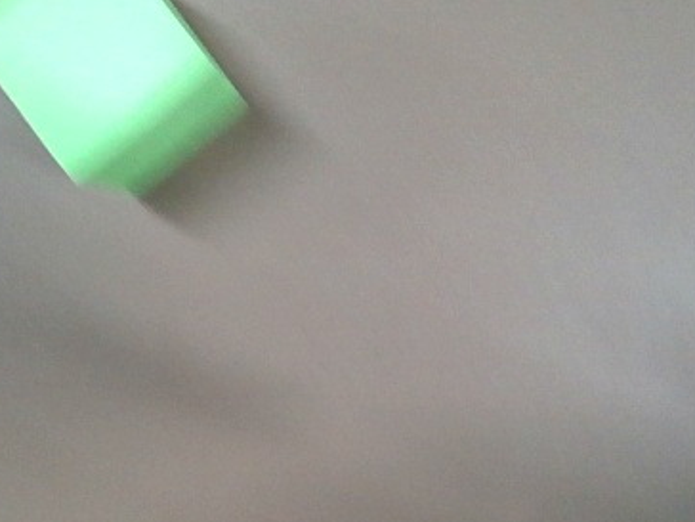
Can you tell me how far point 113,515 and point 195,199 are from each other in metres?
0.141

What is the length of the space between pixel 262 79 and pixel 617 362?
0.184 m

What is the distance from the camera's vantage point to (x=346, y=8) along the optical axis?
303 millimetres

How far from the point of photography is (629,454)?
30.6 centimetres

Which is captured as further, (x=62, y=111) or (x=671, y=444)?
(x=671, y=444)

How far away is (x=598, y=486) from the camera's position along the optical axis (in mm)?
307

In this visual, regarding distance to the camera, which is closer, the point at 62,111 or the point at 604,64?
the point at 62,111

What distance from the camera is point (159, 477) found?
30.9 cm

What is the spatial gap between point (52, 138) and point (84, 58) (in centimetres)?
2.8

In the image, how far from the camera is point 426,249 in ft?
1.001

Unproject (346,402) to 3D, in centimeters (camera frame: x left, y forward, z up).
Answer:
(0.1, 30.7, -6.0)

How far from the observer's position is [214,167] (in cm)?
30.5

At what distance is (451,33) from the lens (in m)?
0.303

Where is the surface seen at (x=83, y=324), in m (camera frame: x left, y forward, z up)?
(0.112, 0.307, -0.027)

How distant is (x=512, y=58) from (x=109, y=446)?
0.754 ft

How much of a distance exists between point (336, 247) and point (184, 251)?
6.3 centimetres

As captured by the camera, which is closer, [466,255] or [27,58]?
[27,58]

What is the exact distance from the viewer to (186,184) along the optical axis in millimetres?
305

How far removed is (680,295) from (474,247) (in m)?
0.085

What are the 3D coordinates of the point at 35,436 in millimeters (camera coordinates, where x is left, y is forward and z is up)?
(136, 309, -76)

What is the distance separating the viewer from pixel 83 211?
30.6 centimetres
